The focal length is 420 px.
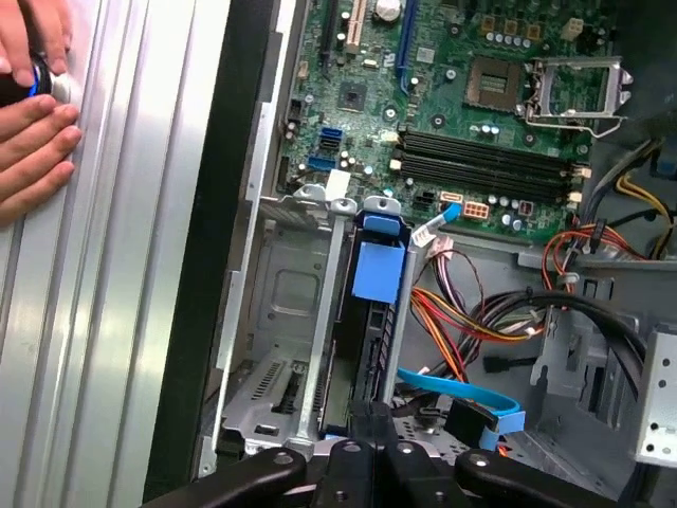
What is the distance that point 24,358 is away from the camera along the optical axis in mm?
355

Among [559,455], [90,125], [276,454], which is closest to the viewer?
[276,454]

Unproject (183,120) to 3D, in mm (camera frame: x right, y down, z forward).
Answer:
(-132, -119, 355)

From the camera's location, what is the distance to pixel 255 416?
0.720 feet

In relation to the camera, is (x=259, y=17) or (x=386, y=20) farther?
(x=386, y=20)

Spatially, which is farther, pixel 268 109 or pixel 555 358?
pixel 555 358

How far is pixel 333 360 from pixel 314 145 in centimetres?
19.4

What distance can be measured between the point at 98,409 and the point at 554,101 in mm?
459

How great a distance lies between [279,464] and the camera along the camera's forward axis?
0.103m

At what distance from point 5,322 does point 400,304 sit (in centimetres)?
35.2

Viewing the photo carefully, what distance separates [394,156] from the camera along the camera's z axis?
32.6 cm

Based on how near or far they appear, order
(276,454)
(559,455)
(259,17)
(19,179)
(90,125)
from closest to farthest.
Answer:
1. (276,454)
2. (259,17)
3. (559,455)
4. (19,179)
5. (90,125)

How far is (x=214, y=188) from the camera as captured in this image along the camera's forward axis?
0.179m

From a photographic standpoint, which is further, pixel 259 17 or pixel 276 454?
pixel 259 17

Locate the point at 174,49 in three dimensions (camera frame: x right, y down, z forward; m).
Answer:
(-0.141, -0.180, 0.354)

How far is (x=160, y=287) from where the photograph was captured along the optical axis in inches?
14.01

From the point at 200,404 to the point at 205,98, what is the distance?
0.270 meters

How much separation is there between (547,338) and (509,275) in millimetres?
69

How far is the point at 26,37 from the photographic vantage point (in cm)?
31.7

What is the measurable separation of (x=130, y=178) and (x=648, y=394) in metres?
0.384

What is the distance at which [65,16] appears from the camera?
0.348m

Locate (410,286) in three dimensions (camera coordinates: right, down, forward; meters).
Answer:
(0.036, 0.013, 0.206)

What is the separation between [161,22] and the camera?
1.160 feet
